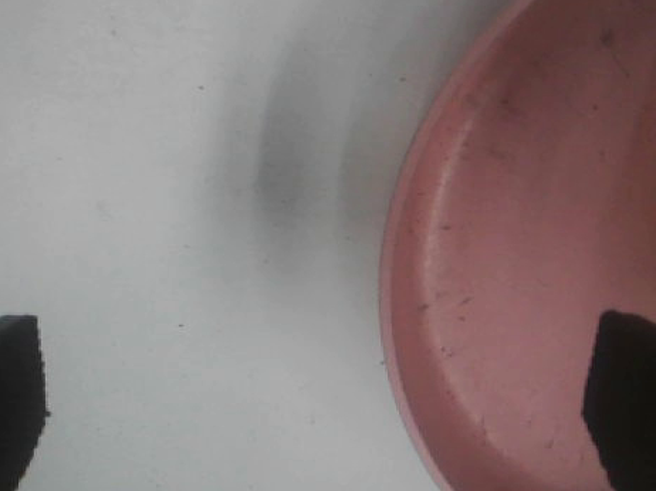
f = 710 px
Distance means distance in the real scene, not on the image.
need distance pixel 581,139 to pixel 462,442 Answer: ~9.6 cm
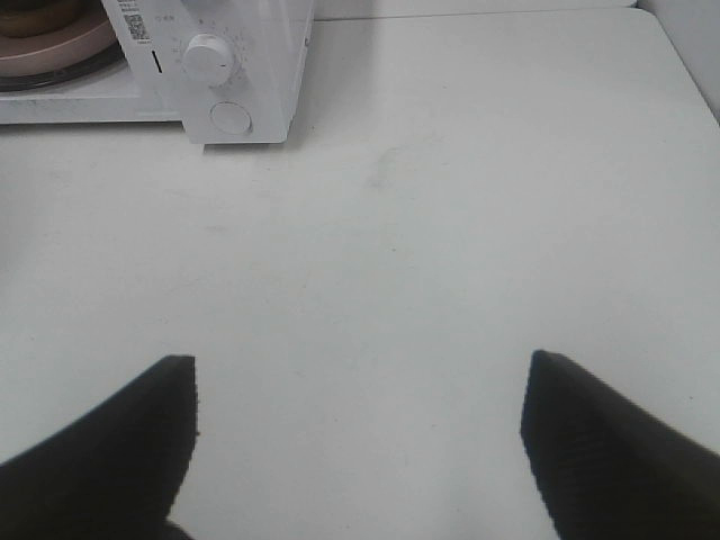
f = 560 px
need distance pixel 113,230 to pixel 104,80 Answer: ~16.2 cm
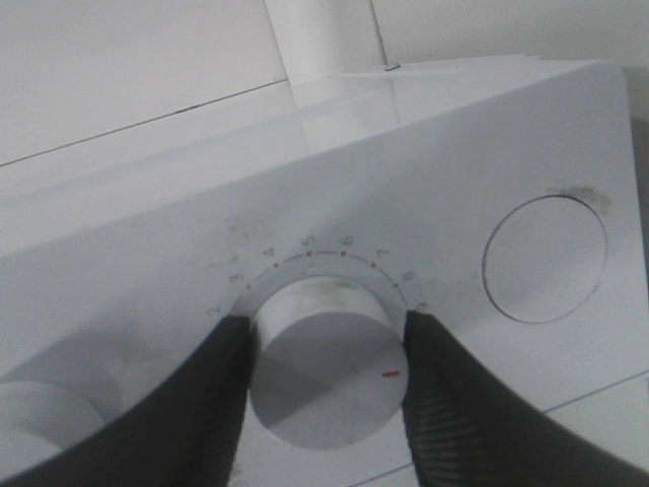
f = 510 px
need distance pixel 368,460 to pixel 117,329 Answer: ~8.0 cm
